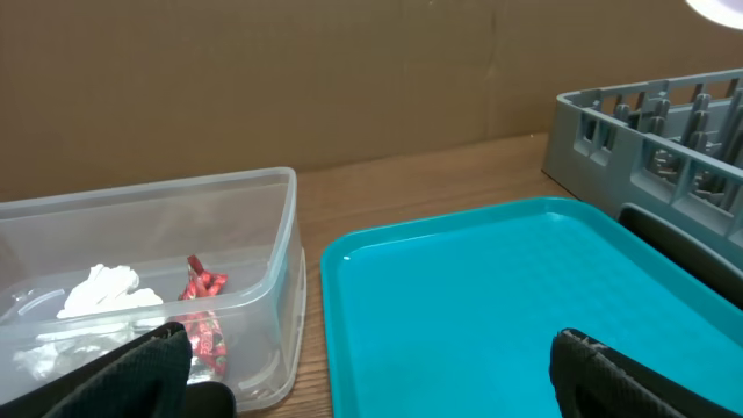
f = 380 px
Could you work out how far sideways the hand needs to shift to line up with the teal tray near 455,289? right by 3.0 in
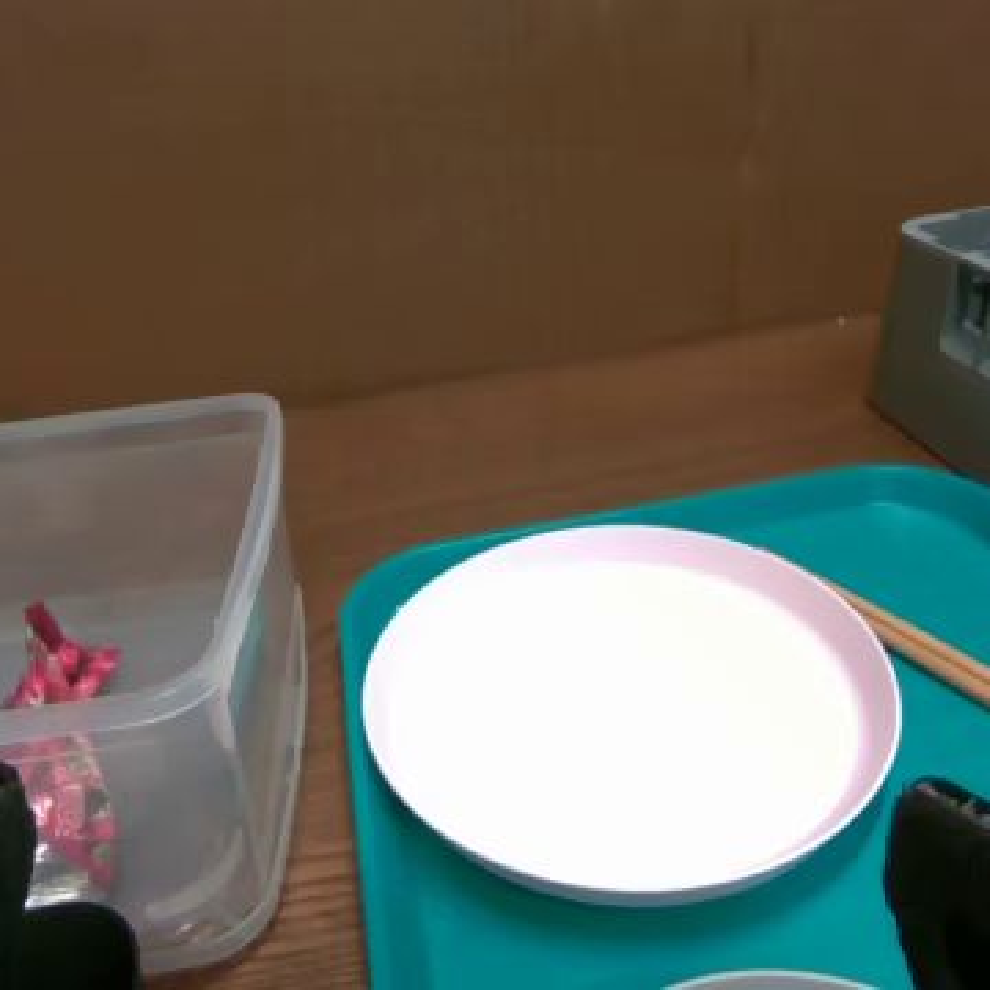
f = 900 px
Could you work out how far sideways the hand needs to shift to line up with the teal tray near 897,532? right by 8.0 in
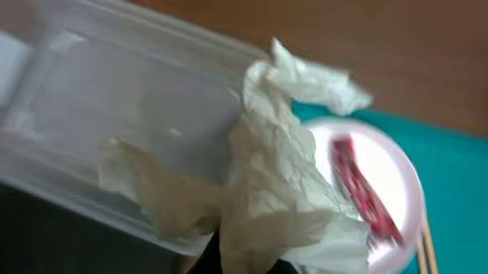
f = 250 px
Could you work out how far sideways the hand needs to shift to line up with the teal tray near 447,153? right by 9.3 in
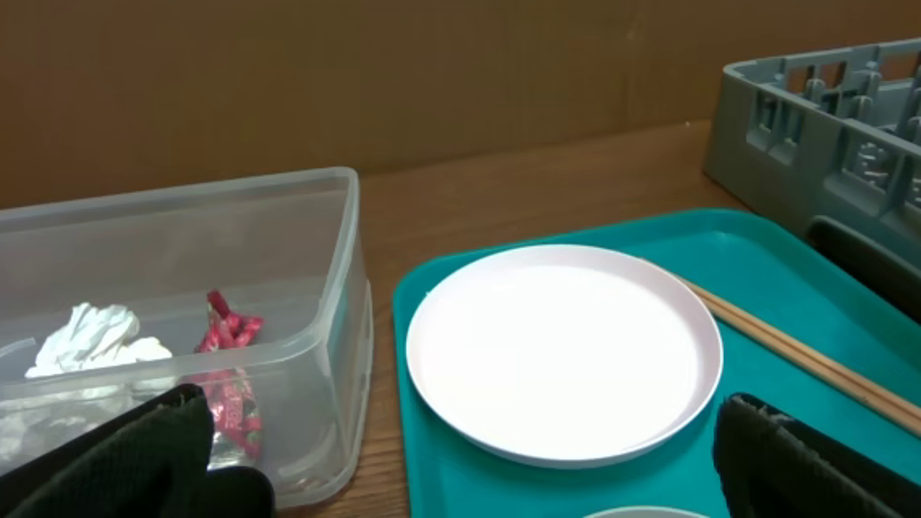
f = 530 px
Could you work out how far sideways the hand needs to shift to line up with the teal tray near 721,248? right by 8.0 in
